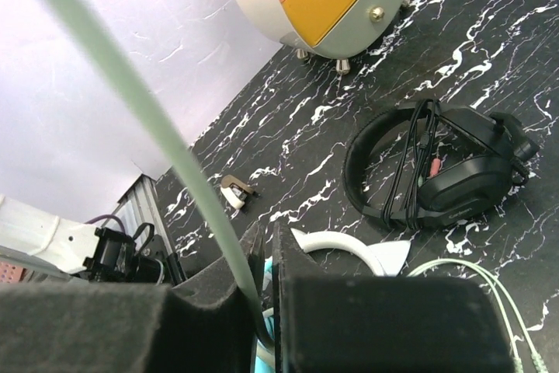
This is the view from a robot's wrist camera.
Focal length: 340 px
Compared to 20 centimeters, is the black headset wider? (yes/no)
Answer: No.
What's your best estimate of how long the black headset is, in centimetres? Reply in plain English.
Answer: It's 19.6 centimeters long.
What's the camera depth reading for the black headset, in centimetres? Reply in plain English.
Answer: The camera is 31.8 centimeters from the black headset.
